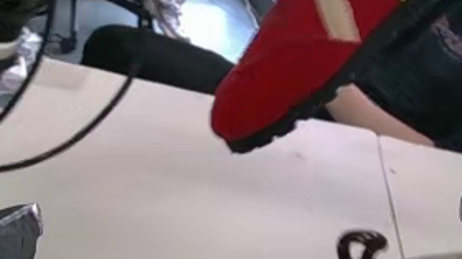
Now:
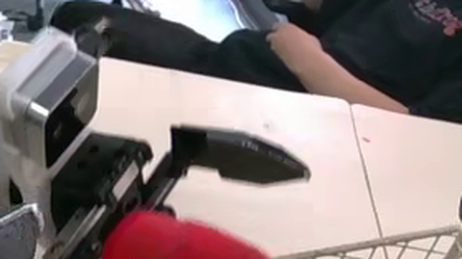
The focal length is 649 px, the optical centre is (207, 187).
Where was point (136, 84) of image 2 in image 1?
[169, 107]
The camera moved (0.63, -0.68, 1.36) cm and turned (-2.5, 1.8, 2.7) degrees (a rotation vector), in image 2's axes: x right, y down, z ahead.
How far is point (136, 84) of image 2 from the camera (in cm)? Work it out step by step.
In image 1: (169, 107)
Lens distortion: small
Corrected for the turn = (169, 107) rotated by (2.5, -1.8, -2.7) degrees = (144, 80)
Parallax in x = 144 - 136 = 8 px, too small to triangulate
Estimated depth ≈ 67.3 cm
